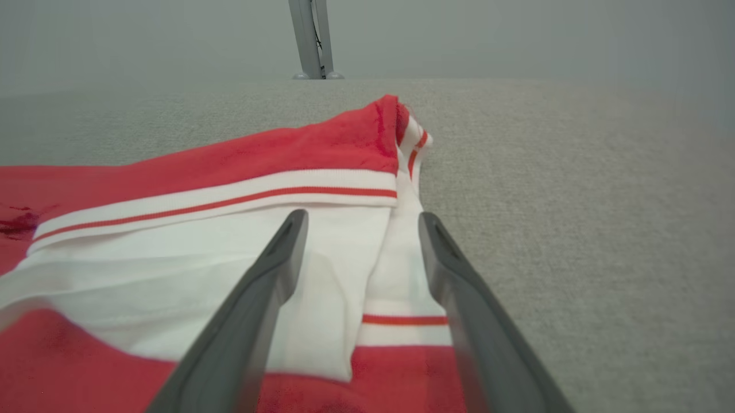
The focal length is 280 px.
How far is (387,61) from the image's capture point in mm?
537

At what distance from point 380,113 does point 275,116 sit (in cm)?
11.4

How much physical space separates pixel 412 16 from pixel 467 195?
449 mm

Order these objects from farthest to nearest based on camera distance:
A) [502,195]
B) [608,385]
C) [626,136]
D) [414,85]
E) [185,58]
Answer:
[185,58] → [414,85] → [626,136] → [502,195] → [608,385]

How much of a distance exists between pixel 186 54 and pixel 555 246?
2.261 feet

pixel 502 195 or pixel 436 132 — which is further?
pixel 436 132

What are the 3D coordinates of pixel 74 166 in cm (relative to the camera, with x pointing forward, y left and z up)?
(18.5, 20.2, 2.6)

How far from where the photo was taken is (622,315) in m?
0.113

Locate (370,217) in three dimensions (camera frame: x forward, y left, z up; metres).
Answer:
(0.131, -0.002, -0.006)

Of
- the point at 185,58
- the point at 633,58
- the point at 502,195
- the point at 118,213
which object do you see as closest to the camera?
the point at 118,213

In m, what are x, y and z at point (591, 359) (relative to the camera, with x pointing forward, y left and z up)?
(0.103, -0.085, -0.060)

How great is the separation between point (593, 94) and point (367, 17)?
1.265 feet

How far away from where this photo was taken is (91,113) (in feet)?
0.814

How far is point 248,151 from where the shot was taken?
0.494 feet

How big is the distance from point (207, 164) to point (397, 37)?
47.3 centimetres

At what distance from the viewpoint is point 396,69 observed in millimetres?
546

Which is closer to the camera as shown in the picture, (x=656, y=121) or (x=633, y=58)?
(x=656, y=121)

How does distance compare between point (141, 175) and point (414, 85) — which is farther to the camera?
point (414, 85)

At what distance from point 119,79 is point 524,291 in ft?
2.733

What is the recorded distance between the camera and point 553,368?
0.331 ft

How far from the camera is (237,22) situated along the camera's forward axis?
503 millimetres

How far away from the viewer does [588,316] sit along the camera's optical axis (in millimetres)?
113

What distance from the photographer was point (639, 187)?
162 millimetres
